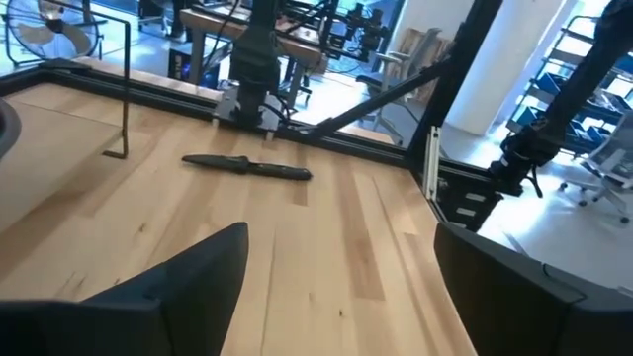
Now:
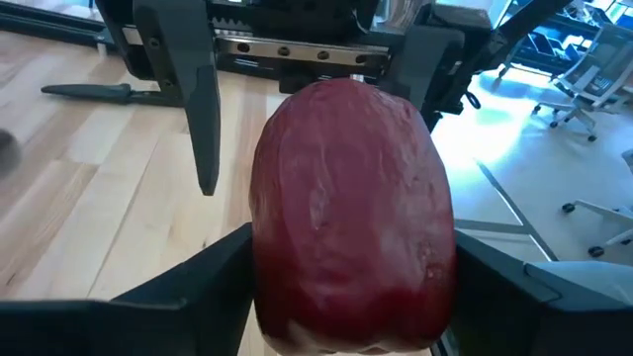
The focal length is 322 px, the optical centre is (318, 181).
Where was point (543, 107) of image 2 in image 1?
[569, 185]
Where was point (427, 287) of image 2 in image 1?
moved
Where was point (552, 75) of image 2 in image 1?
[575, 154]
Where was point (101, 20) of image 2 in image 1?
[212, 98]
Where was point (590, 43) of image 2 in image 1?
[613, 126]
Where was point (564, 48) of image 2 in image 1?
[585, 130]
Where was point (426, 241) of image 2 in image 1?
moved
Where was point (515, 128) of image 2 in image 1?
[542, 204]
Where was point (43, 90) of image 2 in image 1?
[183, 159]
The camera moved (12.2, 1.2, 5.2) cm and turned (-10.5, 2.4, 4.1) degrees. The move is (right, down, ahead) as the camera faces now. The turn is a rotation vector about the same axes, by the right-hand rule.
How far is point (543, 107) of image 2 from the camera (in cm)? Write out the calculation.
Match in image 1: (569, 185)
Lens distortion: small
Without the rotation = (569, 185) rotated by (10.5, -2.4, -4.1) degrees = (550, 109)
Shift in x = 550 - 543 = 7 px, too small to triangulate
Depth by eye ≈ 356.1 cm
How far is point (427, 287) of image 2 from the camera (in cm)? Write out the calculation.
Match in image 1: it moved, so can't triangulate
Depth by eye ≈ 7.6 cm
